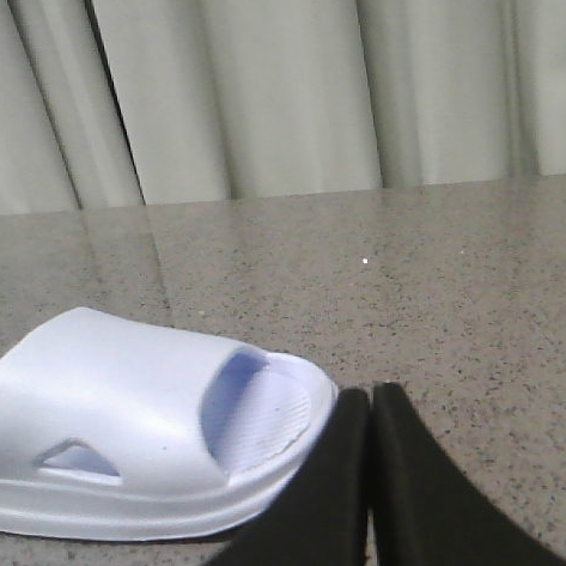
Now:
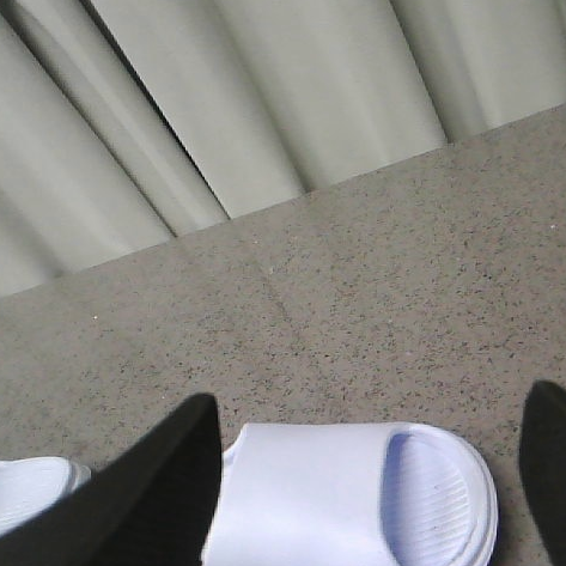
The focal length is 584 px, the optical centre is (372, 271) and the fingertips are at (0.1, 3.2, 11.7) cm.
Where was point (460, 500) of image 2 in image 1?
[299, 417]
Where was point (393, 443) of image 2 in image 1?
[239, 361]
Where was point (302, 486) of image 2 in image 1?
[120, 364]
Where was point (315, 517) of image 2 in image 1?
[124, 392]
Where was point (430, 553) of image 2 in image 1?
[248, 457]
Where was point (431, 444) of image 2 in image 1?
[286, 373]
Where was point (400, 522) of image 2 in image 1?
[225, 433]
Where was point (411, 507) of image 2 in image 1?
[242, 426]
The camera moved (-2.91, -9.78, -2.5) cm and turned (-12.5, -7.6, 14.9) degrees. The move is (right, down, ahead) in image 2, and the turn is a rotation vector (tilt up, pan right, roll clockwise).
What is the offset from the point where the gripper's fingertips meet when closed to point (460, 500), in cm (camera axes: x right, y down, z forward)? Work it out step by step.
In image 1: (299, 417)
Lens distortion: small
With the camera's turn undone = (299, 417) rotated by (12.5, 7.6, -14.9) degrees = (400, 291)
Parallax in y = 291 - 500 = -209 px
Pixels from centre = 291 - 271 = 20 px
Depth = (focal length × move down - pixels from centre × move ahead) / parallax = (584 × (-9.78) - 20 × (-2.5)) / (-209) = (-5711.52 - (-50)) / (-209) = -5661.52 / (-209) = 27.1 cm
Right of the camera = (x - centre x) × depth / focal length = (460 - 372) × 27.1 / 584 = 4.1 cm
Down from the camera = (y - centre y) × depth / focal length = (500 - 271) × 27.1 / 584 = 10.6 cm
From the fingertips = (right, down, depth) - fingertips = (4.1, 10.6, 27.1) - (0.1, 3.2, 11.7) = (4.0, 7.4, 15.4) cm
Between the fingers? no
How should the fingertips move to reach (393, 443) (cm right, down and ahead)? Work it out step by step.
In image 1: (239, 361)
Lens distortion: small
With the camera's turn undone = (239, 361) rotated by (12.5, 7.6, -14.9) degrees = (330, 254)
Parallax in y = 254 - 443 = -189 px
Pixels from centre = 254 - 271 = -17 px
Depth = (focal length × move down - pixels from centre × move ahead) / parallax = (584 × (-9.78) - (-17) × (-2.5)) / (-189) = (-5711.52 - 42.5) / (-189) = -5754.02 / (-189) = 30.4 cm
Right of the camera = (x - centre x) × depth / focal length = (393 - 372) × 30.4 / 584 = 1.1 cm
Down from the camera = (y - centre y) × depth / focal length = (443 - 271) × 30.4 / 584 = 9.0 cm
From the fingertips = (right, down, depth) - fingertips = (1.1, 9.0, 30.4) - (0.1, 3.2, 11.7) = (1.0, 5.8, 18.7) cm
Between the fingers? no
